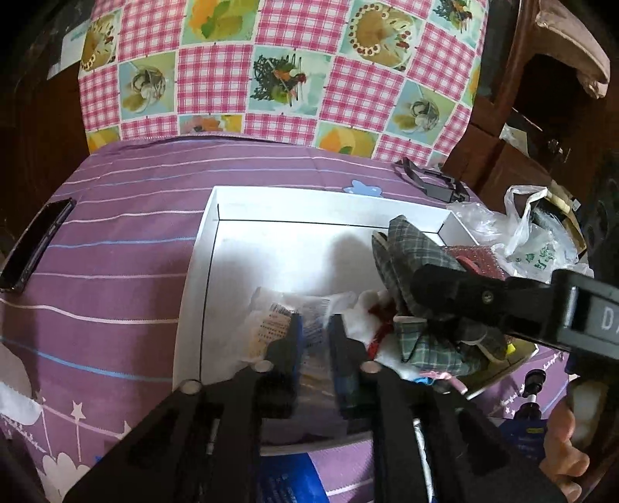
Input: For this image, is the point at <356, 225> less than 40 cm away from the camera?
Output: yes
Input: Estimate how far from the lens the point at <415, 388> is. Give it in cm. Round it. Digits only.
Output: 6
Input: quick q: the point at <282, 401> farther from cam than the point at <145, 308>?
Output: no
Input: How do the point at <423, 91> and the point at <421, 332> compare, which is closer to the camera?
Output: point at <421, 332>
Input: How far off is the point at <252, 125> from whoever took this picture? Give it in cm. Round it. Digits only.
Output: 35
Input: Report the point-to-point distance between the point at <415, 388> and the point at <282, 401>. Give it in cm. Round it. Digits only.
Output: 4
